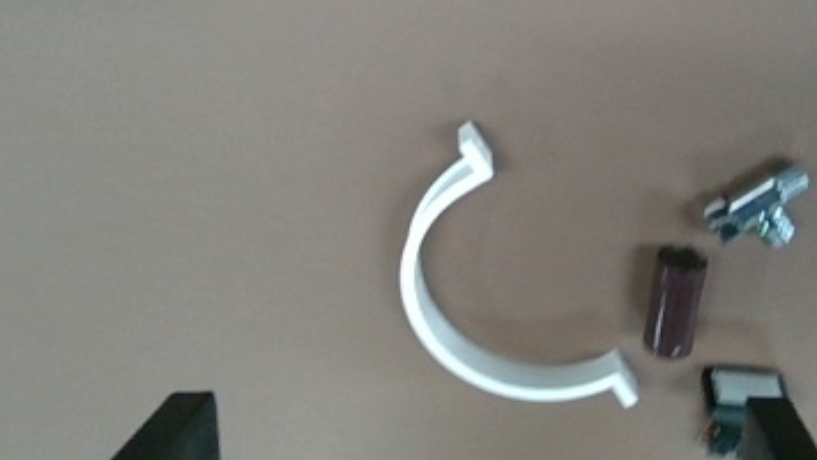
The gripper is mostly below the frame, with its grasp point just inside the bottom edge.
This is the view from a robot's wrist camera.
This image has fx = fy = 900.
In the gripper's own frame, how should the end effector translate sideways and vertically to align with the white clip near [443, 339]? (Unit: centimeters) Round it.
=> left by 5, down by 11
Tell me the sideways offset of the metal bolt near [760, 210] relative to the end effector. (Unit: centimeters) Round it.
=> right by 13
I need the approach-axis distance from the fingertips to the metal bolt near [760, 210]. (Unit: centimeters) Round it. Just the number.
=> 33
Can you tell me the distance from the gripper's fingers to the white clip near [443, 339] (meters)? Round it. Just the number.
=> 0.38
